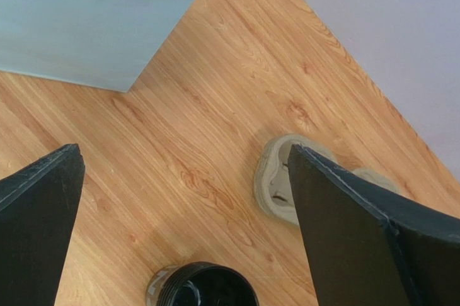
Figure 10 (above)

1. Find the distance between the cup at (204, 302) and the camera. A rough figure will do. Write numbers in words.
Forty-three centimetres
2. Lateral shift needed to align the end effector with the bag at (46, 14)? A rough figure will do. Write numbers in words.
Left eleven centimetres
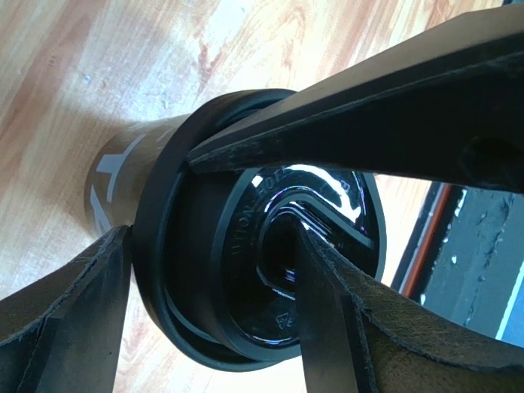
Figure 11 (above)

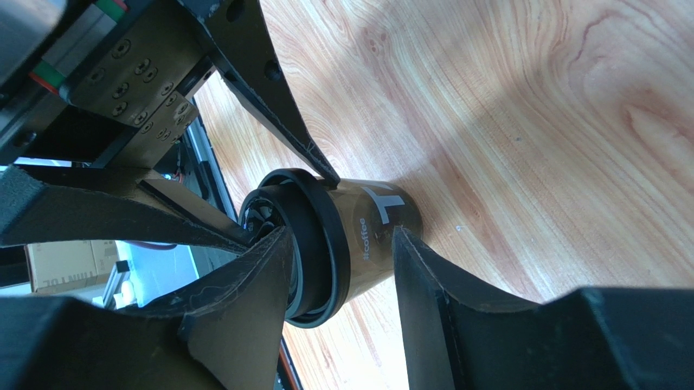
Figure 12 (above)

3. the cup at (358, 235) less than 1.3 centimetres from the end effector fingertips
No
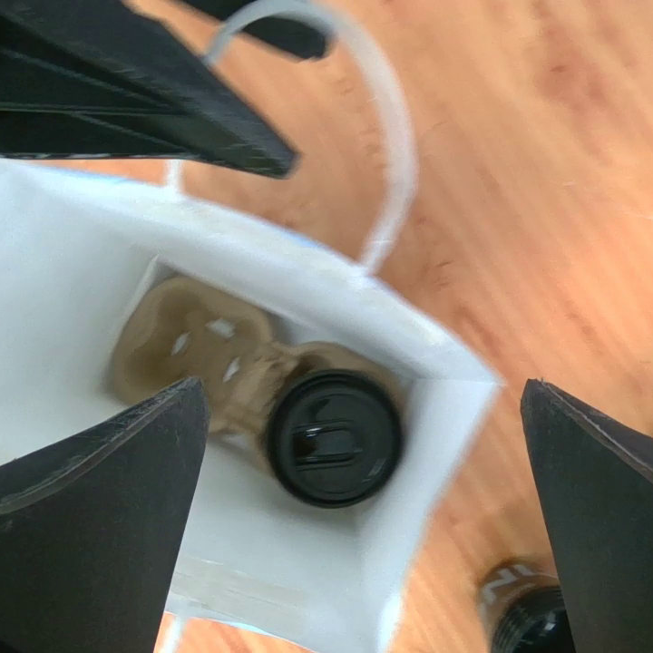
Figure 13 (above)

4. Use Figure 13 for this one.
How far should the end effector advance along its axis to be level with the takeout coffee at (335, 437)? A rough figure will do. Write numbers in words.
Nine centimetres
